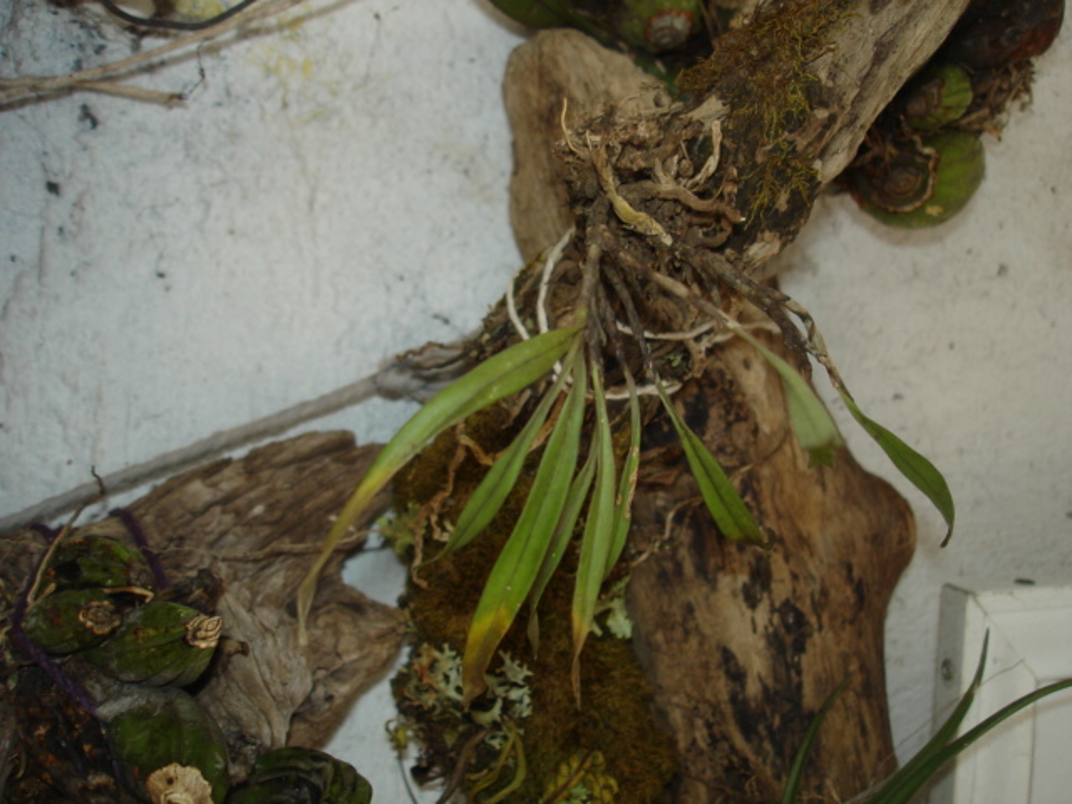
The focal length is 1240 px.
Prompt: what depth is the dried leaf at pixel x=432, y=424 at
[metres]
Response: 0.315 metres

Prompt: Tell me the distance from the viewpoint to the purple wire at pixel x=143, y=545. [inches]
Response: 15.4 inches

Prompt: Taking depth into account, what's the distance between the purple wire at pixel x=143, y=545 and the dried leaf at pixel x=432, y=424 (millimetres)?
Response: 130 millimetres

